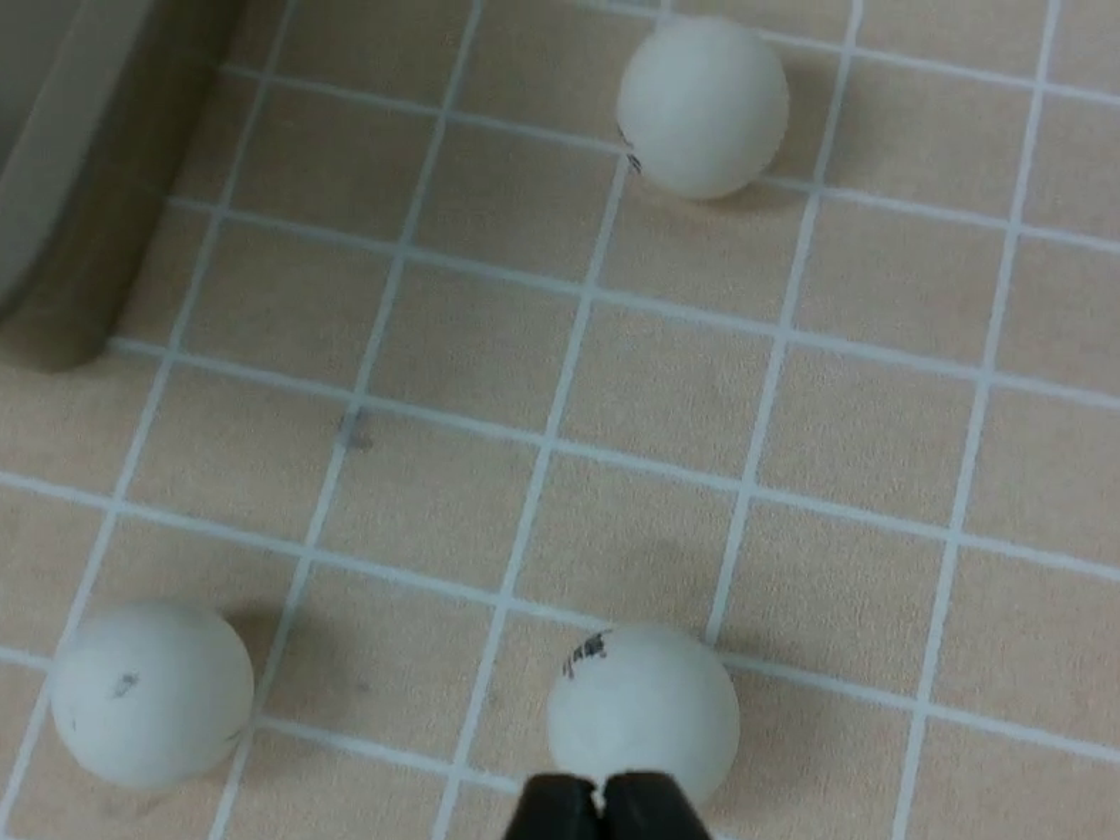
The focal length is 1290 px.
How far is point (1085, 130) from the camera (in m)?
0.32
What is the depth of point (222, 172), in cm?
32.8
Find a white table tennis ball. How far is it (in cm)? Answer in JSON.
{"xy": [702, 94], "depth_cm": 28.9}
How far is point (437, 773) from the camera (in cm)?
28.5
